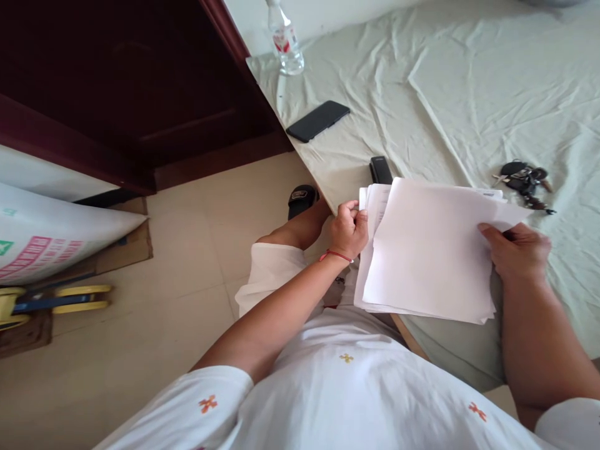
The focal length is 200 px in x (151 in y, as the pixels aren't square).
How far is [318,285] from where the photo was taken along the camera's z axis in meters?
0.316

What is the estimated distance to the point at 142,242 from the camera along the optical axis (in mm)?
1287

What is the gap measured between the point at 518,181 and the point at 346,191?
1.124 ft

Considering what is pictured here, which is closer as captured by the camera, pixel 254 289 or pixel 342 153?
pixel 342 153

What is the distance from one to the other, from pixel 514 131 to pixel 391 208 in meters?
0.386

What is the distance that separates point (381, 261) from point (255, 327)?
228 mm

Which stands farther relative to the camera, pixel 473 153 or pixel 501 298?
pixel 473 153

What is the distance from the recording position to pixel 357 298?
1.056 ft

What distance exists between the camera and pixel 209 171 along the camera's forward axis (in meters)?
1.402

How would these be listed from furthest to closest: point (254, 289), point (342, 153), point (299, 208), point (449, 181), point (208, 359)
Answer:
point (299, 208), point (254, 289), point (342, 153), point (449, 181), point (208, 359)

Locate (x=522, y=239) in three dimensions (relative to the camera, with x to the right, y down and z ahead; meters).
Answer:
(0.331, 0.027, 0.236)

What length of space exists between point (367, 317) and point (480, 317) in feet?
0.676

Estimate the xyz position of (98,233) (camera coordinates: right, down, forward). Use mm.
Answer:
(-1019, 60, 1213)

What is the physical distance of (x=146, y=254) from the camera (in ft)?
4.100

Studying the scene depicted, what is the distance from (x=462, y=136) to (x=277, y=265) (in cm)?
58.8

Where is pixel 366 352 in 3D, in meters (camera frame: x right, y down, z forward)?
(0.083, 0.210, 0.229)

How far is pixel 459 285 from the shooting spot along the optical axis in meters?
0.274

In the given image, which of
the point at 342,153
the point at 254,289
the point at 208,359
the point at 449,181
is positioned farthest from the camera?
the point at 254,289

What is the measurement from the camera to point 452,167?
369 mm

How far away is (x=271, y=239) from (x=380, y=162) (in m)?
0.373

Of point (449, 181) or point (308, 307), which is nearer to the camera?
point (308, 307)

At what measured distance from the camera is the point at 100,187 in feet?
4.142

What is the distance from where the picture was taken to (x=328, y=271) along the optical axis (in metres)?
0.322
